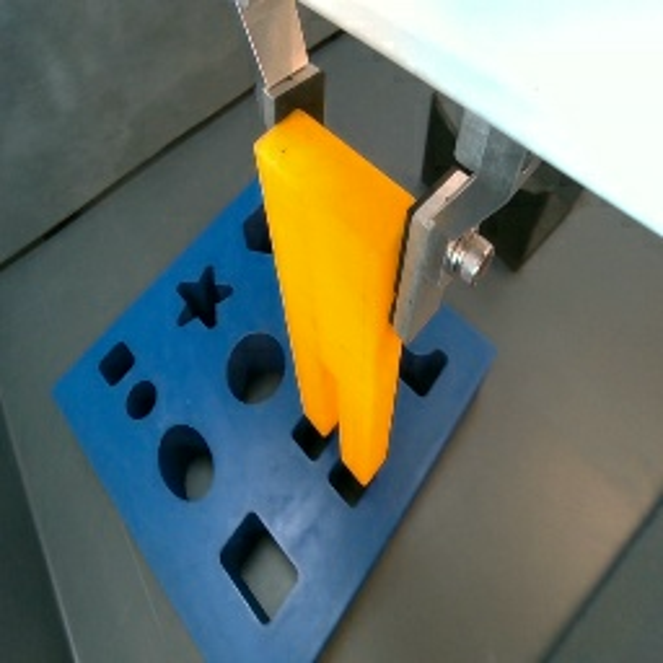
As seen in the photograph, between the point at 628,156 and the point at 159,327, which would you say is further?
the point at 159,327

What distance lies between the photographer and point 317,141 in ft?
0.437

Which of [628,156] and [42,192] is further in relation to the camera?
[42,192]

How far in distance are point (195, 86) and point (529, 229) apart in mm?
367

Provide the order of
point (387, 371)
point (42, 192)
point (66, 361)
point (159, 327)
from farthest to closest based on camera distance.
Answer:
point (42, 192) → point (66, 361) → point (159, 327) → point (387, 371)

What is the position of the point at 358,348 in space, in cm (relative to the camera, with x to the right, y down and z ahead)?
(1.3, 0.4, 14.8)

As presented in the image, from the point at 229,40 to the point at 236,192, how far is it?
148 mm

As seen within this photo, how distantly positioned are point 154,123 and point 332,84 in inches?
8.19

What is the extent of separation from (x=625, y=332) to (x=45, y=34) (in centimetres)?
57.0

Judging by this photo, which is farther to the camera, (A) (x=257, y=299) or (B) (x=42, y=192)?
(B) (x=42, y=192)

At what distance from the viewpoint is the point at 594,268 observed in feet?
1.180

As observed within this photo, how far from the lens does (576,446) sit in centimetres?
30.0

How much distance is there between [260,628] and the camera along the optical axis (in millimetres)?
225

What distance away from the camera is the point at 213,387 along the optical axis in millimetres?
284

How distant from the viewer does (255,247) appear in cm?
36.9

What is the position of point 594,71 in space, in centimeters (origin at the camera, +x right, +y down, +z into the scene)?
(4.1, -3.0, 6.0)

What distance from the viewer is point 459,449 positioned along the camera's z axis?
30.5 centimetres

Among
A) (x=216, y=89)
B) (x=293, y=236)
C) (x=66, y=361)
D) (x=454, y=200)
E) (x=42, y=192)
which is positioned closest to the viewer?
(x=454, y=200)

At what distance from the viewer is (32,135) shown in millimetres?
400

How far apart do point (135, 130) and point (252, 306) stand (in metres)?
0.248

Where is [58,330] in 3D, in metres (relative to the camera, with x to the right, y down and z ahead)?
(-0.247, -0.003, 0.374)

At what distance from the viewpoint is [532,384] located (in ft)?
1.053

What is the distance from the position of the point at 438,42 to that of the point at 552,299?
0.328 meters
